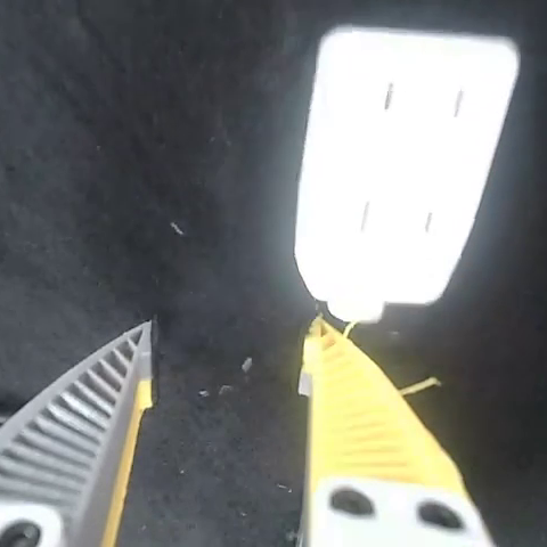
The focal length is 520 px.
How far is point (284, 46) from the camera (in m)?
0.108
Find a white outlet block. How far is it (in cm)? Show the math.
Position in the image: (410, 105)
Endpoints: (378, 318), (422, 33)
Size in the image = √((422 − 378)² + (318 − 33)²) = 288 px
True size ≈ 6.4 cm
Depth = focal length × true size ÷ size in the image = 520 × 6.4 ÷ 288 = 11.6 cm
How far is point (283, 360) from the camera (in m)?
0.134
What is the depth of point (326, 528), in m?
0.070
